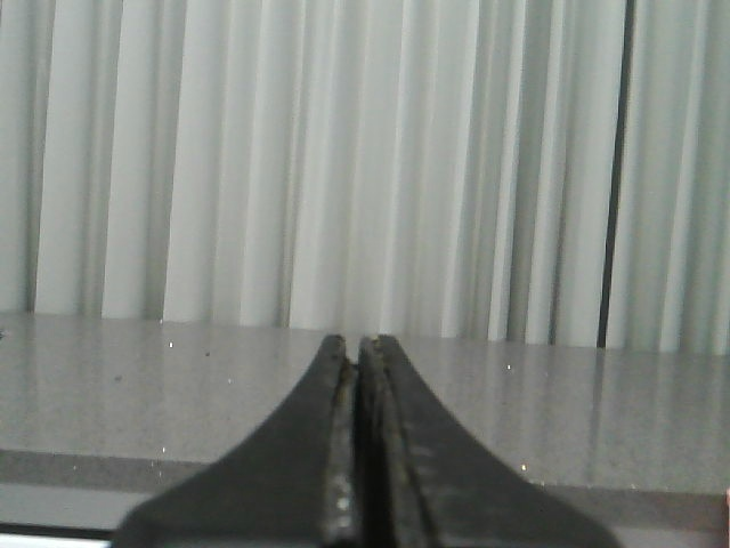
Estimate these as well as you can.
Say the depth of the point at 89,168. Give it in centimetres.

Roughly 121.6 centimetres from the viewpoint.

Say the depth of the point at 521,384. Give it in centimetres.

Roughly 90.6 centimetres from the viewpoint.

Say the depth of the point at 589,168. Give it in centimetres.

Roughly 120.1 centimetres from the viewpoint.

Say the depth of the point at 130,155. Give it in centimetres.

Roughly 119.4 centimetres from the viewpoint.

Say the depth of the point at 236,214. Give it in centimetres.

Roughly 120.8 centimetres from the viewpoint.

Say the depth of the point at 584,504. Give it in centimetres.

Roughly 57.9 centimetres from the viewpoint.

